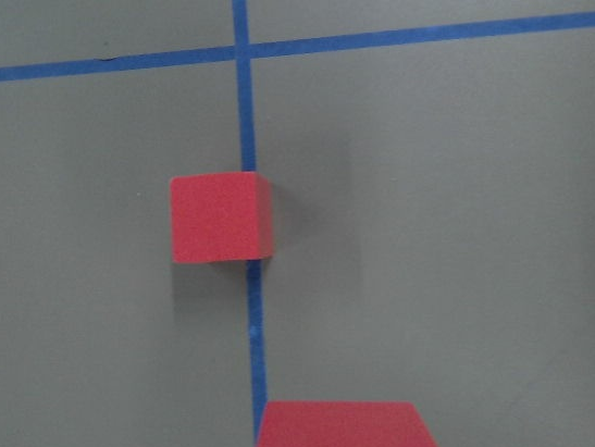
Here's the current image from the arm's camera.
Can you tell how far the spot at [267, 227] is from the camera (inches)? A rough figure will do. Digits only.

12

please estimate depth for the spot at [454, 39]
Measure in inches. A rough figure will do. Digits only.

13

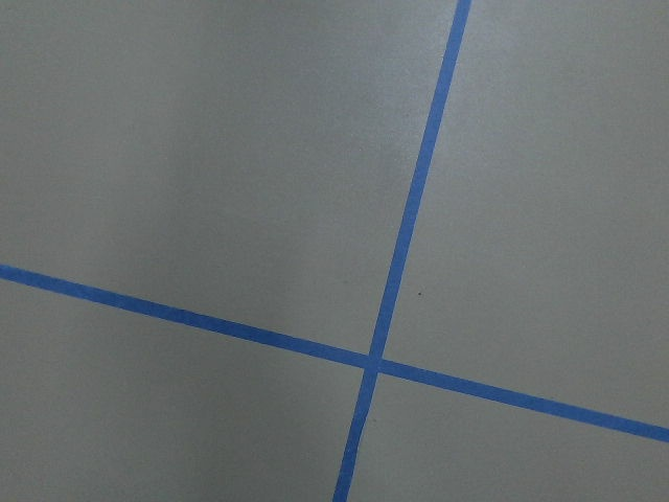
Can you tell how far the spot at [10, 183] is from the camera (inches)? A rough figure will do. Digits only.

14

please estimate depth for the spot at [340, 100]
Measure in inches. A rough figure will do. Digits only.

14

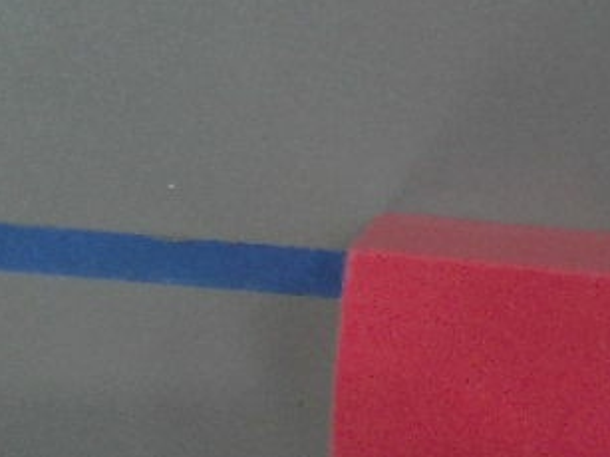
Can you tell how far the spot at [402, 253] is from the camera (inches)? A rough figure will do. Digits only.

5

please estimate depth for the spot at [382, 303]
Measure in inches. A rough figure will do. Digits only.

6

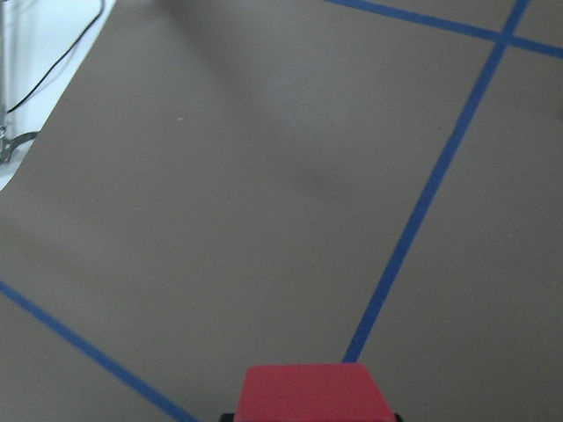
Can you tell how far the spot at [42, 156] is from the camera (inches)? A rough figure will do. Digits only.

15

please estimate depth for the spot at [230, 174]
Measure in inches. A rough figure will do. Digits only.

13

